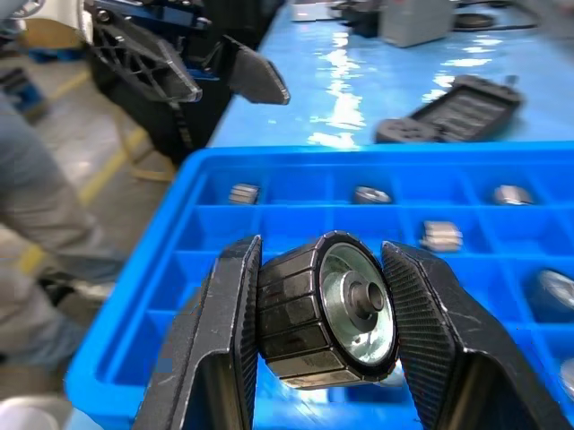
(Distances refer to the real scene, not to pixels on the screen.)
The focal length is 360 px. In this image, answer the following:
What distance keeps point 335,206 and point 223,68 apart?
12.1 centimetres

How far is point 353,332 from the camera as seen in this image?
82 mm

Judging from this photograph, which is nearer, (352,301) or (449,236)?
(352,301)

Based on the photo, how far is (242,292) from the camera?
0.236 ft

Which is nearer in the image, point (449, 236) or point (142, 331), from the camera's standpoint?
point (142, 331)

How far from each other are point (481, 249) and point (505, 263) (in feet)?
0.080

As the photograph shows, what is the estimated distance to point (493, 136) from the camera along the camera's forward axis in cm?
38.5

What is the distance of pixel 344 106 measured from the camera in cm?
46.2

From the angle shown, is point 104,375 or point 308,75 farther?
point 308,75

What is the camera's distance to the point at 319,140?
0.407 metres

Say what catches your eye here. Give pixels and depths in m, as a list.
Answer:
- metal rollers (334, 312): 0.081 m

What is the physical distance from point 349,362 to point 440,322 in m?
0.024

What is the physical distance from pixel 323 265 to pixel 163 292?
5.94 inches

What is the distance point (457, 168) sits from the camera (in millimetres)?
271

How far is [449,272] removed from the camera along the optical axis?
76 millimetres

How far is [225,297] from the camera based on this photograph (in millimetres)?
69

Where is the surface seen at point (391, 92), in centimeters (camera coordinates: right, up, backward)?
(14.2, 16.6, -47.7)

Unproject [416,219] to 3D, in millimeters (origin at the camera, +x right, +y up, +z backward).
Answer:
(90, -2, -244)
